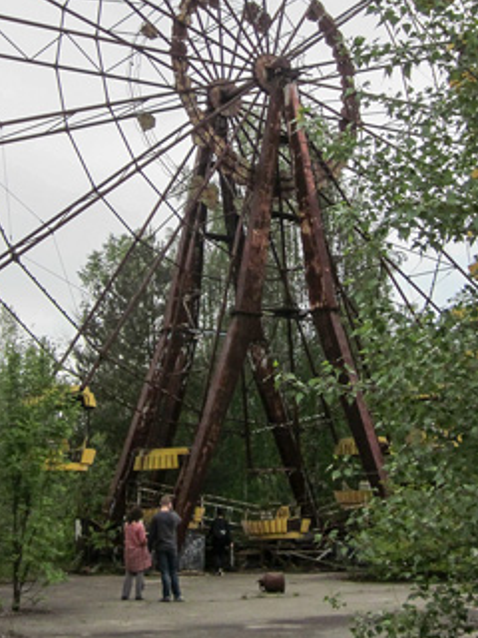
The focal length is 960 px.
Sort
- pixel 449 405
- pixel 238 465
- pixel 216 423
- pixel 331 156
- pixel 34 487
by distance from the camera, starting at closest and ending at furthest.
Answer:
pixel 449 405, pixel 331 156, pixel 34 487, pixel 216 423, pixel 238 465

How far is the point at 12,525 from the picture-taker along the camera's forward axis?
12.3 m

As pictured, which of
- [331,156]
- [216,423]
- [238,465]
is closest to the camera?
[331,156]

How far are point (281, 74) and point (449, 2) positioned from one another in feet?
51.2

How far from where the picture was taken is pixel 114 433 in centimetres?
3309

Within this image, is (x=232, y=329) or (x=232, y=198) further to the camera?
(x=232, y=198)

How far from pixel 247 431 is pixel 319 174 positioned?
6101 mm

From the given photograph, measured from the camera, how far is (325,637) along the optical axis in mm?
9855

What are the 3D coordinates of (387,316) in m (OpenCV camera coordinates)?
(0.76, -0.02, 4.99)

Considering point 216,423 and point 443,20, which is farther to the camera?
point 216,423

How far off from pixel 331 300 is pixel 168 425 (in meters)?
5.47

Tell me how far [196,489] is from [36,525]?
5.96 m

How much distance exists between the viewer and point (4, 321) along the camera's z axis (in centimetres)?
4612

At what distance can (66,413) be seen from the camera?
1268 cm

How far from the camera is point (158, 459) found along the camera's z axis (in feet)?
65.7

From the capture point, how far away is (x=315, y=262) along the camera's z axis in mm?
19078

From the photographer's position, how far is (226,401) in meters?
17.9

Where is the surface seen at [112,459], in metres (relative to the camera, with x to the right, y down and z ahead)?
(-3.79, 4.18, 28.90)

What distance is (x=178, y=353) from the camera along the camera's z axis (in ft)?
69.5

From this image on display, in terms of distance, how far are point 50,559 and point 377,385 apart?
8.74m

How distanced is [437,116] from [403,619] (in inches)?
101

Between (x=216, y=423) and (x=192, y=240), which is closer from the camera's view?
(x=216, y=423)

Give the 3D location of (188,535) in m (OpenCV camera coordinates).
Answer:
(-1.05, 4.40, 19.92)
